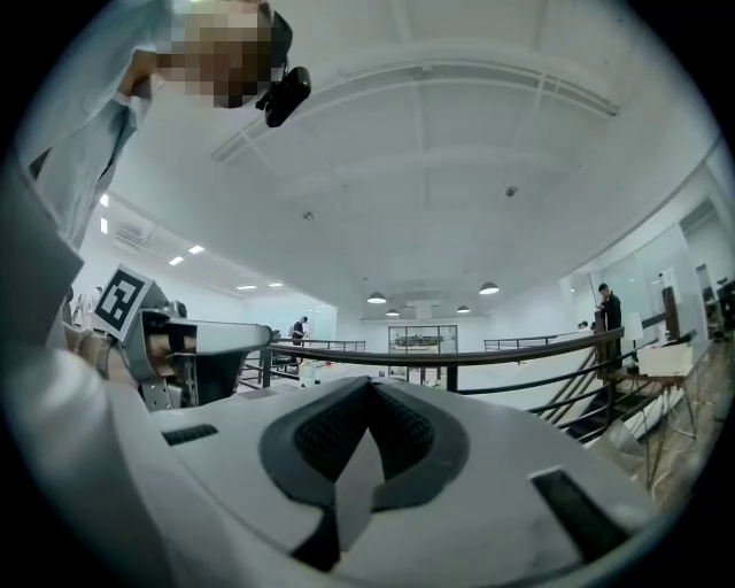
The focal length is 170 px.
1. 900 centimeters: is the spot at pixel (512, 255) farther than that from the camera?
No.
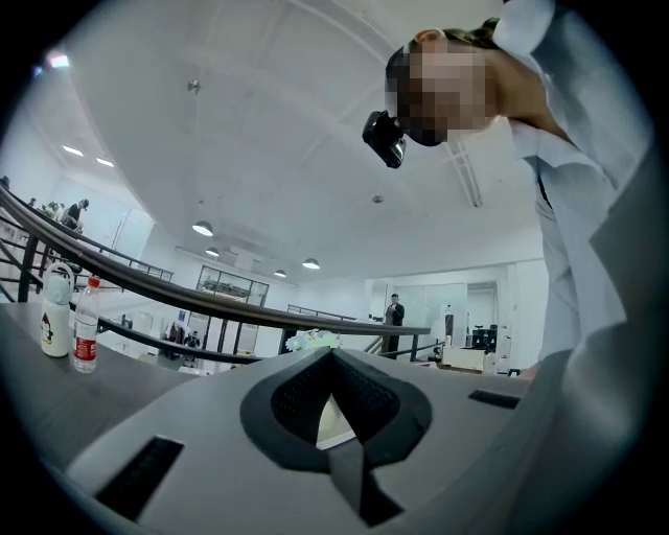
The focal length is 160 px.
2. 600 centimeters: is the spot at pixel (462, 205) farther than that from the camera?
No.
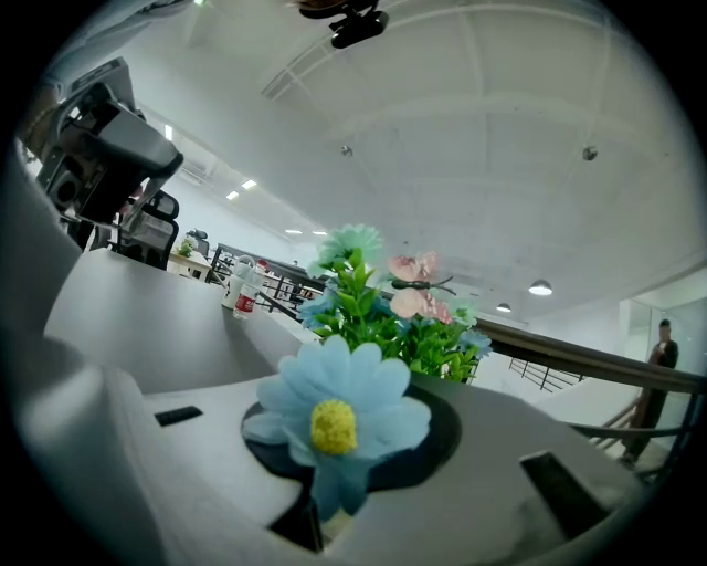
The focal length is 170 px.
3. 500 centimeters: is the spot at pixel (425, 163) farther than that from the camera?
No.
